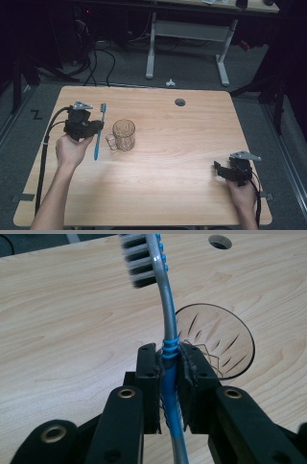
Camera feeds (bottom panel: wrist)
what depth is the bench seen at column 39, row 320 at around 11.0 in
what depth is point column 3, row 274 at around 12.2 in
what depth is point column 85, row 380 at around 9.8 in
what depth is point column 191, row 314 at around 8.0 in
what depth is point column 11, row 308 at around 11.1 in
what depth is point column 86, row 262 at around 13.7 in
